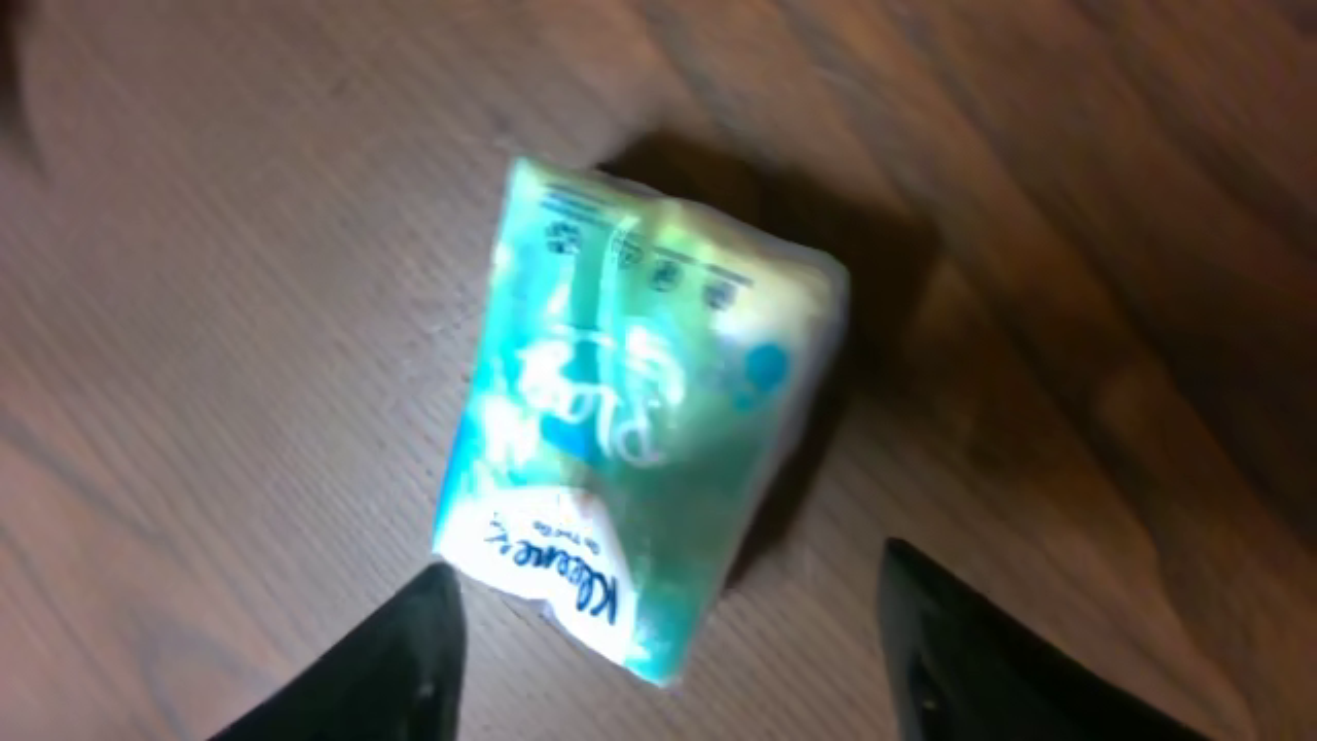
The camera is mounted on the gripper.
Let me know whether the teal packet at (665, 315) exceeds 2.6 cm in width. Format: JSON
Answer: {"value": true}
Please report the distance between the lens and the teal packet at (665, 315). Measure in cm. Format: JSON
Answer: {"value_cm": 8.6}
